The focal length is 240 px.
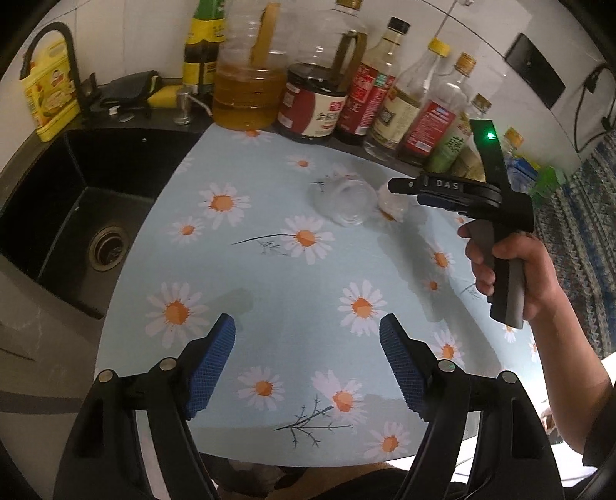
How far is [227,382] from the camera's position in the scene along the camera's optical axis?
0.573ft

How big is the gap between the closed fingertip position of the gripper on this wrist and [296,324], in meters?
0.092

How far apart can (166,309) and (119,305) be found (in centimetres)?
5.4

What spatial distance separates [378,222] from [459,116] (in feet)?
0.898

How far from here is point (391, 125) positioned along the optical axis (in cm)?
32.0

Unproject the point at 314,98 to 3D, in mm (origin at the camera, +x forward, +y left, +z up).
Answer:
(280, -7, 222)

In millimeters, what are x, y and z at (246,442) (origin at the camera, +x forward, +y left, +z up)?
(152, 53, -159)

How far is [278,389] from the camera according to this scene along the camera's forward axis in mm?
183

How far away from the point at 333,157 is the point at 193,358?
1.138ft

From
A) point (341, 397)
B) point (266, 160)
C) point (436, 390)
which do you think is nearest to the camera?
point (436, 390)

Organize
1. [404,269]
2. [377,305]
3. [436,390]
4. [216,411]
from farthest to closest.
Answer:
[404,269]
[377,305]
[216,411]
[436,390]

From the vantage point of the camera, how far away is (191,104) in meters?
0.294

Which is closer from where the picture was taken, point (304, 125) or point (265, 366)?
point (265, 366)

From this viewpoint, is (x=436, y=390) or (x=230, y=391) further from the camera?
(x=230, y=391)

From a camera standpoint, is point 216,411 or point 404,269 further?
point 404,269

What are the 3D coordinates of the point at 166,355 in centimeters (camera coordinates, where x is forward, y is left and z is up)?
(16.9, 12.5, -8.6)

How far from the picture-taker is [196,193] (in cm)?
25.5

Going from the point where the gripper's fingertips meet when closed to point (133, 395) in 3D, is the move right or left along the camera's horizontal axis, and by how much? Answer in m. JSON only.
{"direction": "left", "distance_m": 0.063}

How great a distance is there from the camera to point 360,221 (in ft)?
0.963

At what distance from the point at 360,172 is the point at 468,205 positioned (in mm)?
194

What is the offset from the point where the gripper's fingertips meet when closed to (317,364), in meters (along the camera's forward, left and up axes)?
(0.073, -0.008, -0.064)

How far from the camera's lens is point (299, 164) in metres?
0.324

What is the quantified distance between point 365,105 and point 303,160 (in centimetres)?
14.0

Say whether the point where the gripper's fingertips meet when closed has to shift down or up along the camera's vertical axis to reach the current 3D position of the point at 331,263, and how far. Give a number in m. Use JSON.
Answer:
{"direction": "up", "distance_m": 0.028}

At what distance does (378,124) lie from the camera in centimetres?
33.7

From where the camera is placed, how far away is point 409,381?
0.081 metres

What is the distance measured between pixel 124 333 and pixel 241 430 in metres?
0.136
